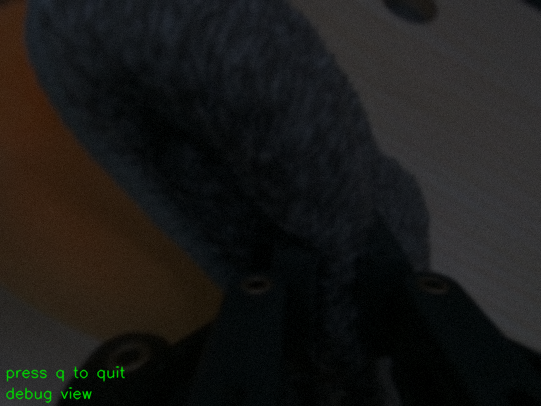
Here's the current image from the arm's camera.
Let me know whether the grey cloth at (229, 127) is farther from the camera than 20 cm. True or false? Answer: false
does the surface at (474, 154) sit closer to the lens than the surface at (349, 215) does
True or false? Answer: false
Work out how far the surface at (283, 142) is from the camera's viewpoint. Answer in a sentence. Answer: The surface at (283, 142) sits 7.3 cm from the camera.
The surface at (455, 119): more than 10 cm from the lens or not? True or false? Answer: true
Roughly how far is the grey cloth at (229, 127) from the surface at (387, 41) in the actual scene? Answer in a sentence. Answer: Between the grey cloth at (229, 127) and the surface at (387, 41), the distance is 24.8 cm.
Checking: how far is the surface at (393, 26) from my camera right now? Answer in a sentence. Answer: Along the camera's viewing axis, the surface at (393, 26) is 28.2 cm out.
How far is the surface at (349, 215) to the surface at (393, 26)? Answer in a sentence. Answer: From the surface at (349, 215) to the surface at (393, 26) it is 25.9 cm.
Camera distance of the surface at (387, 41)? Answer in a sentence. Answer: The distance from the camera to the surface at (387, 41) comes out to 27.3 cm.
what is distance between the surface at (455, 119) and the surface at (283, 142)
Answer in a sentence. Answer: The direct distance between the surface at (455, 119) and the surface at (283, 142) works out to 22.2 cm.
